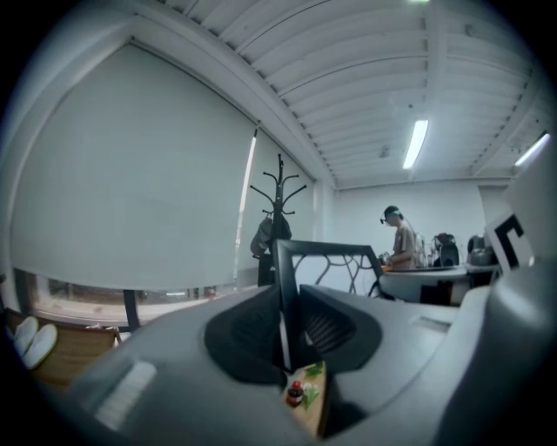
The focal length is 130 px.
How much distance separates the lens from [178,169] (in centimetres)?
73.8

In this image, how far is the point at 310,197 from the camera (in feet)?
8.044

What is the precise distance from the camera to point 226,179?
106.7 cm

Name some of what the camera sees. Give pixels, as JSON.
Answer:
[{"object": "thin black bar", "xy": [282, 280]}]

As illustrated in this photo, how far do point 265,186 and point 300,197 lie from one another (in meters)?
0.822

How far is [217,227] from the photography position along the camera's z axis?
0.983 meters

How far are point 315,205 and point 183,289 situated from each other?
2.415 meters

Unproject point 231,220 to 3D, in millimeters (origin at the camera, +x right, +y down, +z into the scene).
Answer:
(-457, 2, 1093)

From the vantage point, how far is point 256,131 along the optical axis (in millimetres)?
1363

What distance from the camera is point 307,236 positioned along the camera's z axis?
2.254 m

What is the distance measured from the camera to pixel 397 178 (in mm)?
2384

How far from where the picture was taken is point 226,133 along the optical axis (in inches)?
41.17

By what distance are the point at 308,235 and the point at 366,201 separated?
179.4 cm

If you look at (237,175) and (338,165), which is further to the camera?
(338,165)

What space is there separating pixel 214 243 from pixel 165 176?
0.598 meters

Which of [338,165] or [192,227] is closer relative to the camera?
[192,227]

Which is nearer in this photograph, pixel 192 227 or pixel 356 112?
pixel 192 227

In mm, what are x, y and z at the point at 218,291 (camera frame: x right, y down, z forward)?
(-581, 635, 1025)
